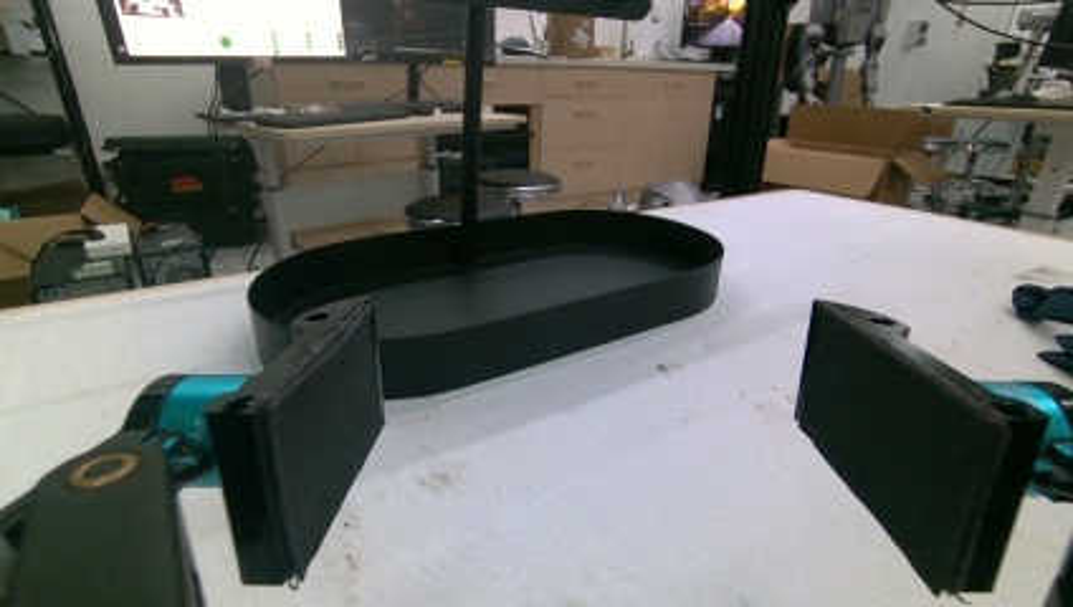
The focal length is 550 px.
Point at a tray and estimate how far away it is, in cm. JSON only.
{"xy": [504, 294], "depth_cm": 36.4}
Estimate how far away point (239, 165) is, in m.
2.457
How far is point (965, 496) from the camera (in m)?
0.063
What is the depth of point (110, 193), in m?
2.404
